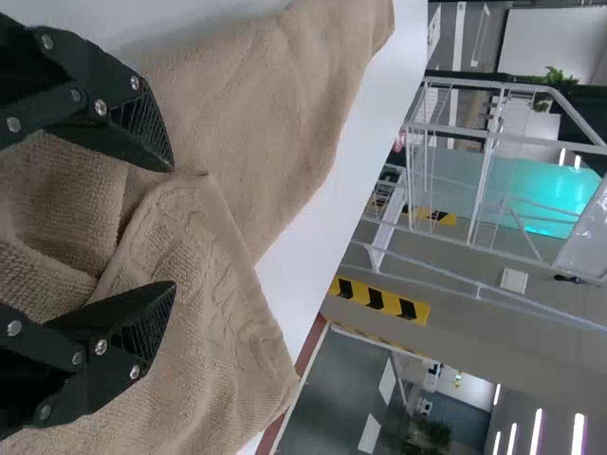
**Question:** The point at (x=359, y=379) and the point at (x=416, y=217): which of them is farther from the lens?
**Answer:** point at (x=359, y=379)

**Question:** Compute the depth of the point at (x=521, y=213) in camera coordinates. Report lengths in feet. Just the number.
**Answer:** 6.7

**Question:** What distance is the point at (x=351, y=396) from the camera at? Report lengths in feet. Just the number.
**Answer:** 14.7

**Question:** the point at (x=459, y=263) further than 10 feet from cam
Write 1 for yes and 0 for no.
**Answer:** 0

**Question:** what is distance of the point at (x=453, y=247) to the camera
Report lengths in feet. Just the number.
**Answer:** 7.2

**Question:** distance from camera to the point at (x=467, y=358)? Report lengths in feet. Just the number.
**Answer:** 7.4

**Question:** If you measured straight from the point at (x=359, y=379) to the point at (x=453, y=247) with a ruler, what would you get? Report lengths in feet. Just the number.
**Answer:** 10.1

